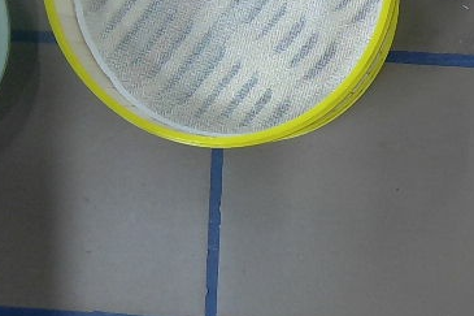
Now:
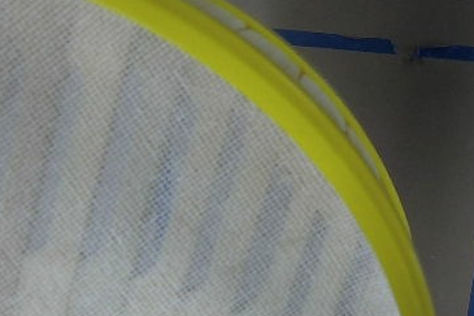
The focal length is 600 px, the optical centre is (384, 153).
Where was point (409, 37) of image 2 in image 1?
out of view
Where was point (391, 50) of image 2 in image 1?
out of view
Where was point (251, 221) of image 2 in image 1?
out of view
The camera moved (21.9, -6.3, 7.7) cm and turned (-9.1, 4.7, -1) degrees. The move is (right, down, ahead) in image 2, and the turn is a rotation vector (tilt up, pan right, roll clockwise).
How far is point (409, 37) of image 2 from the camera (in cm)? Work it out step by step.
Match in image 1: out of view, so can't triangulate
Depth by eye ≈ 40.8 cm
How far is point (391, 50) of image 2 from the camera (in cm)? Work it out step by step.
Match in image 1: out of view, so can't triangulate
Depth by eye ≈ 41.0 cm
